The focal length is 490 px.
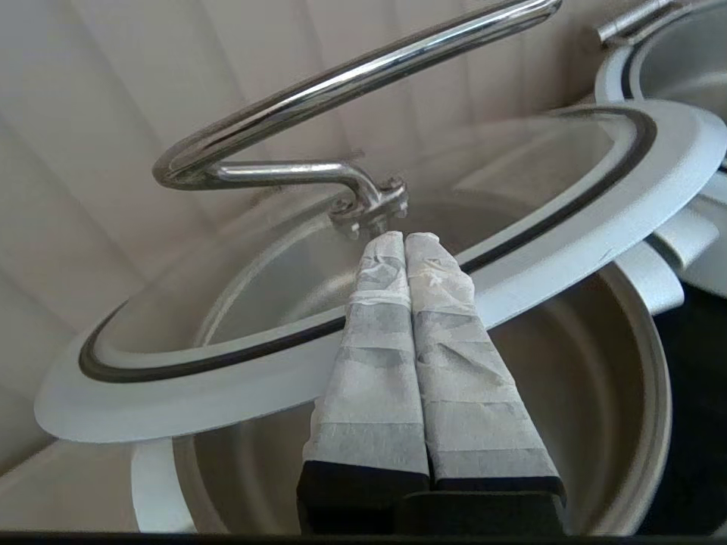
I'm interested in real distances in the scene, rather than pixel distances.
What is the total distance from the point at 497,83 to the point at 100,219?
41.3 cm

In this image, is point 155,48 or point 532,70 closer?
point 155,48

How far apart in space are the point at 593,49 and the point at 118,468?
620mm

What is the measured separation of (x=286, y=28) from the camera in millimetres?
389

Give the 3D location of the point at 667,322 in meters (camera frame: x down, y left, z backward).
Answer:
(0.042, -0.260, -0.418)

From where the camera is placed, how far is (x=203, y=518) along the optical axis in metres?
0.290

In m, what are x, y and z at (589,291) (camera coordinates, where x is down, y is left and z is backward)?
(0.014, -0.162, -0.352)

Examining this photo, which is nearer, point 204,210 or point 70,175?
point 70,175

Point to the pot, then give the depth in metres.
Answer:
(634, 425), 0.288 metres

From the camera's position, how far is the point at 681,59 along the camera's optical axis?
504 millimetres

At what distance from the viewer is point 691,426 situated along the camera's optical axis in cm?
36.7

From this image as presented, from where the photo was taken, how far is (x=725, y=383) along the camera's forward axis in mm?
379

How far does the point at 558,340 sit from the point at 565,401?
5.1 centimetres

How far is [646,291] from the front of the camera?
1.107ft

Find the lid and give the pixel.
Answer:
(558, 219)

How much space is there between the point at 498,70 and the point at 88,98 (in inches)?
15.38

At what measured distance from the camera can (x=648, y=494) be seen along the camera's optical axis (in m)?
0.245

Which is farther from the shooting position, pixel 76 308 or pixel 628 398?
pixel 76 308

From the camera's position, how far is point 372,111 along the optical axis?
0.468 metres
